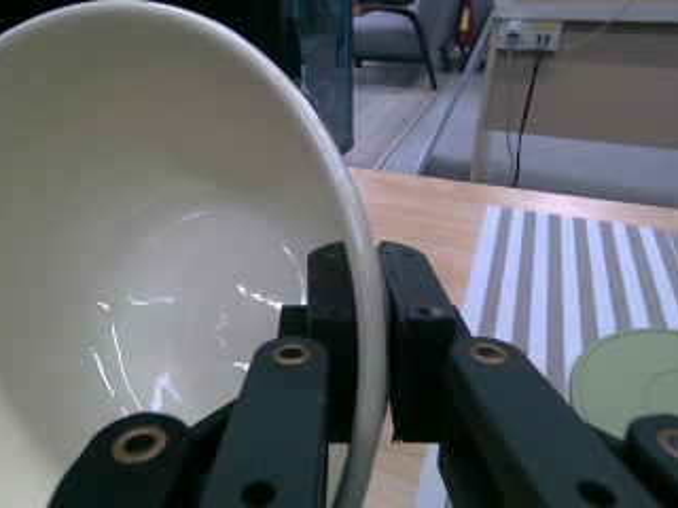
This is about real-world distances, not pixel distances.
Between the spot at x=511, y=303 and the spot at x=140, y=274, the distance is 293 millimeters.
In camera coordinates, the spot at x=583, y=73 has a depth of 1392 millimeters.
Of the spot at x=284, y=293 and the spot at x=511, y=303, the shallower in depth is the spot at x=284, y=293.
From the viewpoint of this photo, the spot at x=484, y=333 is 330 millimeters away.
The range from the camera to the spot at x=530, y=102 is 1482 millimeters.
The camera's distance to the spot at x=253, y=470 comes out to 48 millimeters.
